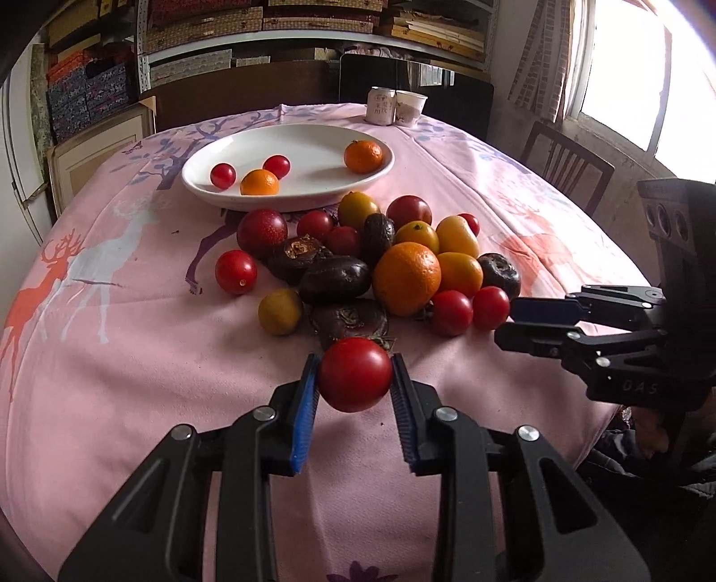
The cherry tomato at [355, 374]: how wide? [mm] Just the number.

30

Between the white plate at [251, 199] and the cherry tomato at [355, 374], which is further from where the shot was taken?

white plate

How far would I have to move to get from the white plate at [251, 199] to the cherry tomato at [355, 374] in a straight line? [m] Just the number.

0.177

